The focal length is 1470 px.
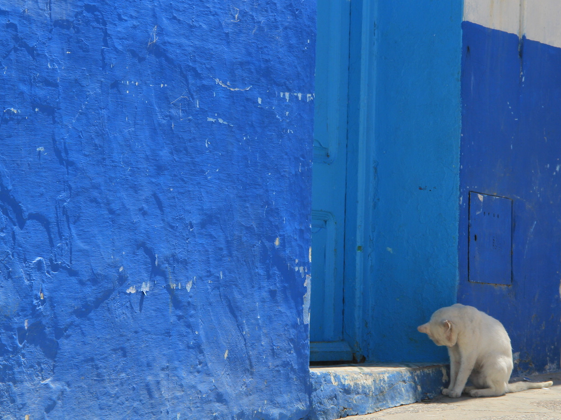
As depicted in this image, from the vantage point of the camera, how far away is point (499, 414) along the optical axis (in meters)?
8.01

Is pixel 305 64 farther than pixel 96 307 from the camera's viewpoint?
Yes

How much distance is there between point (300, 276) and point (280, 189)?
48cm

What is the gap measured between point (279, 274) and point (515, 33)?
3877mm

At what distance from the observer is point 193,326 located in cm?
662

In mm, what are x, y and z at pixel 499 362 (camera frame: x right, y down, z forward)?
(1337, 936, 8992)

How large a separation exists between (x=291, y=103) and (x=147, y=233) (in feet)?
4.73

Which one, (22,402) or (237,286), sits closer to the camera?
(22,402)

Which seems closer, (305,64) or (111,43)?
(111,43)

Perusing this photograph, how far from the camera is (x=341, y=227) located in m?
9.64

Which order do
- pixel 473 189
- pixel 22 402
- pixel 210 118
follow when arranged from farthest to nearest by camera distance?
pixel 473 189, pixel 210 118, pixel 22 402

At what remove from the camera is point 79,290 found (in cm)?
593

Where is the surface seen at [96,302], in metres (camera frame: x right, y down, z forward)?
(-0.76, 0.38, 6.02)

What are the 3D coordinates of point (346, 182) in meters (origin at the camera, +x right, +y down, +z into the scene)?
(0.44, -0.19, 9.74)

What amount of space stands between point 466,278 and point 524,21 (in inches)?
84.0

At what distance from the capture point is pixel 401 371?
28.1 ft

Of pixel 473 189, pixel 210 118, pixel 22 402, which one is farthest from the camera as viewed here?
pixel 473 189

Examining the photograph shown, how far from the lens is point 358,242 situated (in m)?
9.63

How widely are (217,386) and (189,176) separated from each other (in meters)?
0.99

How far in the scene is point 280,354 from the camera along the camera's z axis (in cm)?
730

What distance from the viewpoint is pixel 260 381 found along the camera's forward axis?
7.15 m

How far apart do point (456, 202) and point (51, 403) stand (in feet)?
13.9

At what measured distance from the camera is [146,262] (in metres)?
6.34
